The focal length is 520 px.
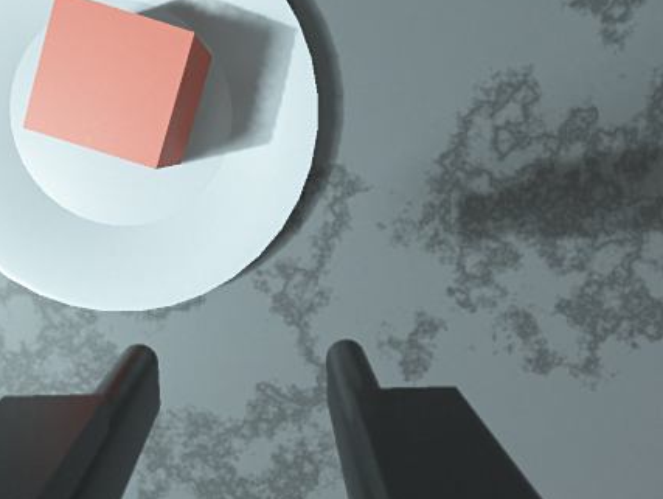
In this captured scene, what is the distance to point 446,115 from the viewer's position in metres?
0.29

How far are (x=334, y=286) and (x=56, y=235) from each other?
159 mm

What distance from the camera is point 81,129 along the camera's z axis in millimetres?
212

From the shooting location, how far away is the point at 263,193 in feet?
0.91

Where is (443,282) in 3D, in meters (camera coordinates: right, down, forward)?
(0.063, 0.018, 0.311)

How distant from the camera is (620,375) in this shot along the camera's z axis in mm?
333

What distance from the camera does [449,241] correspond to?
30.7cm

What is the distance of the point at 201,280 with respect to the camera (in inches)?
11.06

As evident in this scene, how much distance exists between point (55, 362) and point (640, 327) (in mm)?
341

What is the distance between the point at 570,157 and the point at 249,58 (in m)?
0.18

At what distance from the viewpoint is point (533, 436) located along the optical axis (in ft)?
1.10

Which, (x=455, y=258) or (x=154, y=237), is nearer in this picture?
(x=154, y=237)

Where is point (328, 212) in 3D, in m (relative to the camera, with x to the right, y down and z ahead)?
(-0.002, -0.021, 0.296)

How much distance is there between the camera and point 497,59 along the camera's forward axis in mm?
289

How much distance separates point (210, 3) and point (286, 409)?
0.23 m
